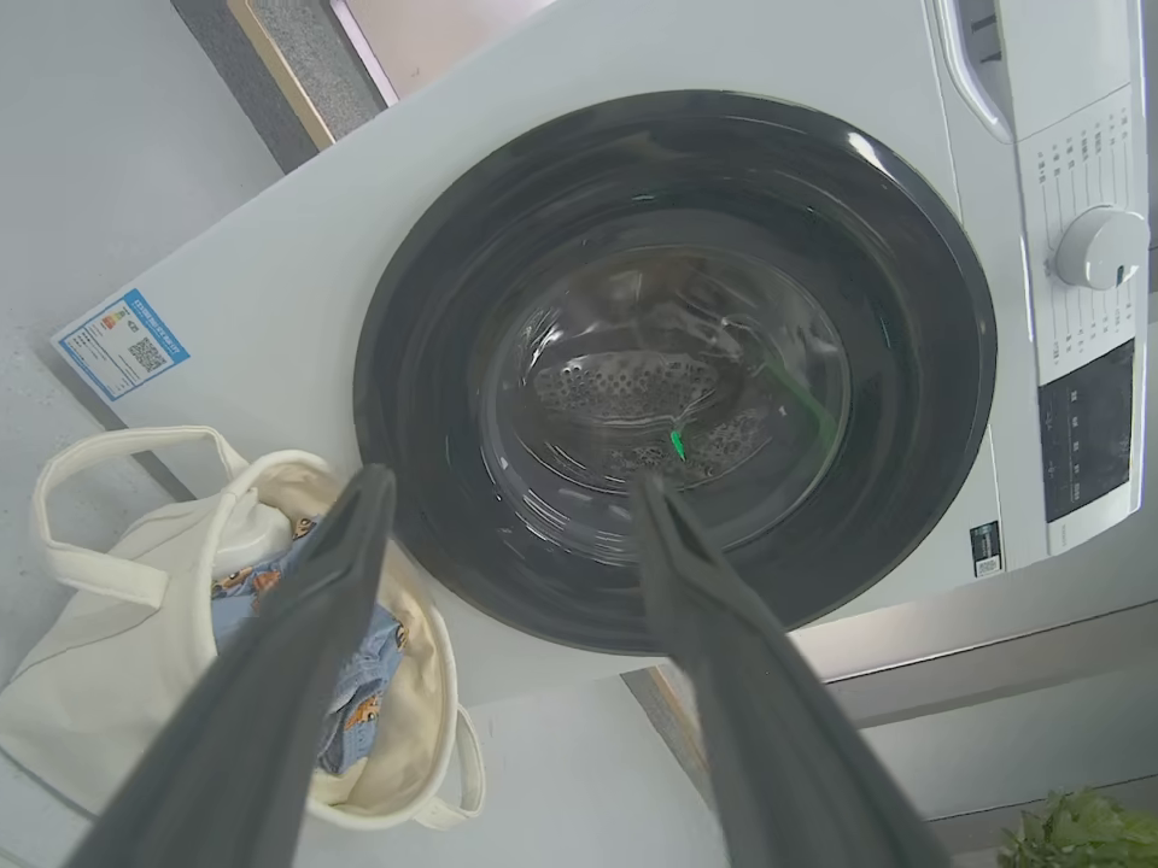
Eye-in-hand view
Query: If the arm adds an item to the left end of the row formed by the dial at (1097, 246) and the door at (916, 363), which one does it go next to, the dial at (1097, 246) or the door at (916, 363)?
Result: The door
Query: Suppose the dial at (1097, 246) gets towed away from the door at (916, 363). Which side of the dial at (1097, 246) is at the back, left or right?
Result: Left
